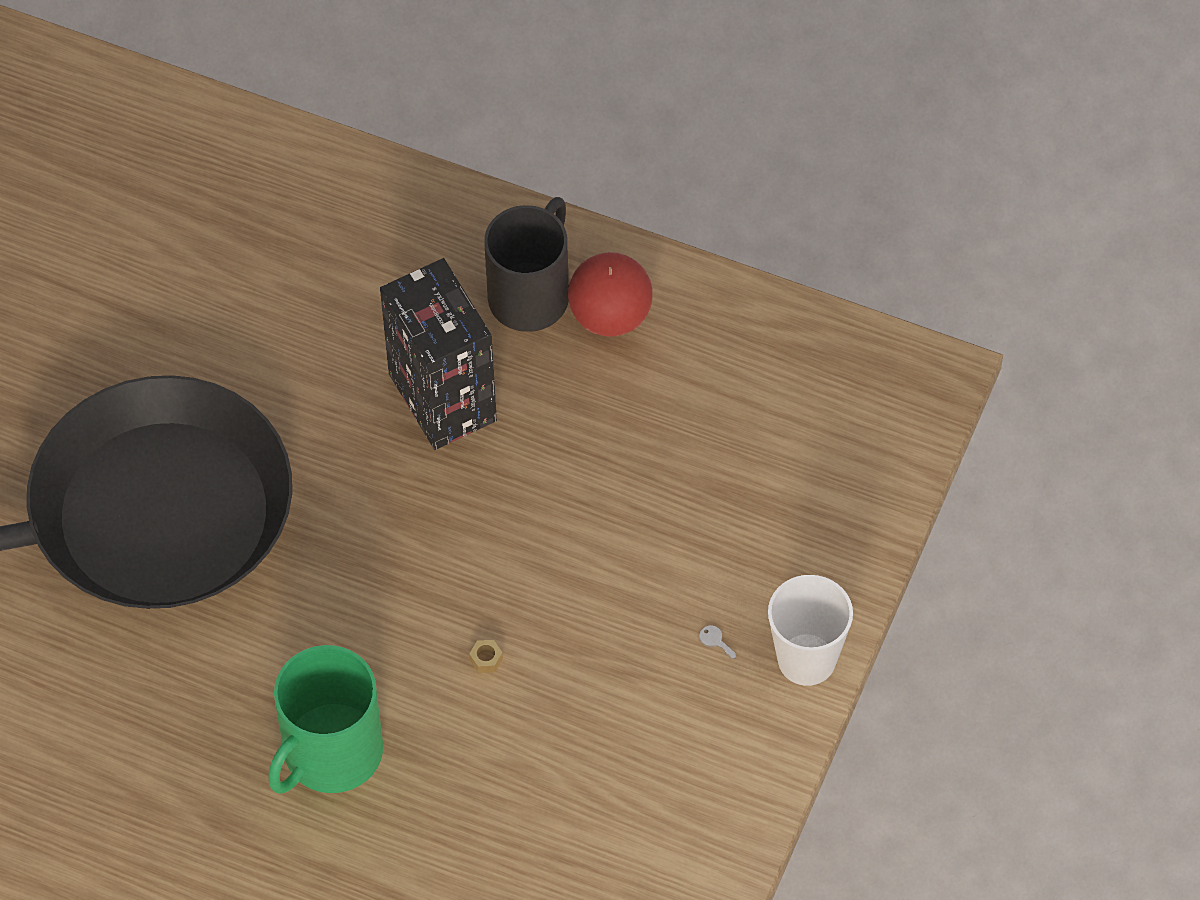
Input: So how far is the pan seen at x=157, y=492 from the key seen at x=715, y=640? Answer in a sentence.
Output: I'd say 1.7 ft.
Input: The mug seen at x=528, y=266 vs point x=1051, y=800, which is nearer the lens? Answer in a sentence.
Output: I'd say the mug seen at x=528, y=266.
Input: distance from the nut seen at x=482, y=648 to point x=380, y=735? Tell me briefly.
Output: Estimated: 0.4 ft.
